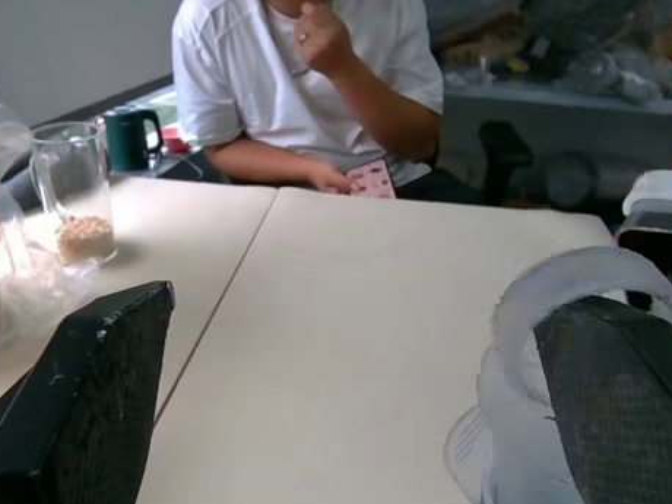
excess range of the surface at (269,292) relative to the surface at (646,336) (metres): 0.43
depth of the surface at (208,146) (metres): 1.10
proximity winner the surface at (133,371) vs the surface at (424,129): surface at (133,371)
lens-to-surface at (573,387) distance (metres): 0.09
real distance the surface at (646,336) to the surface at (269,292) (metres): 0.45
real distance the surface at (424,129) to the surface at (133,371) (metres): 0.97
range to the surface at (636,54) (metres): 1.47
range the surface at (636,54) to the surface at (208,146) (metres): 1.09
